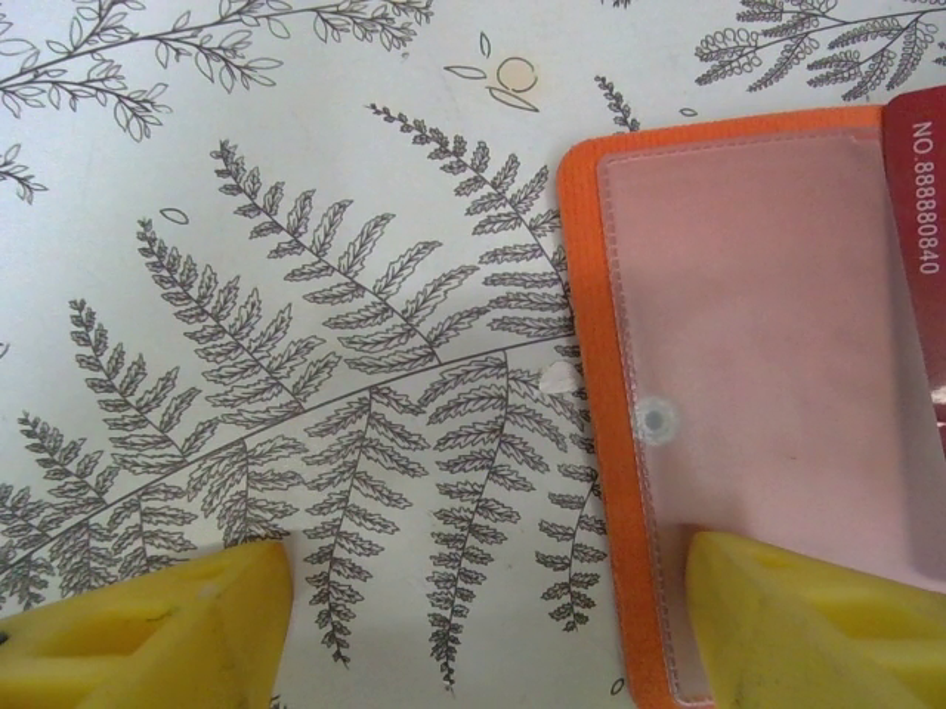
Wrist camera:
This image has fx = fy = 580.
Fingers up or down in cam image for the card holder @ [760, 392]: up
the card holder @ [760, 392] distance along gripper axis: 20 millimeters
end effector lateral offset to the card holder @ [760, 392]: right by 49 millimeters
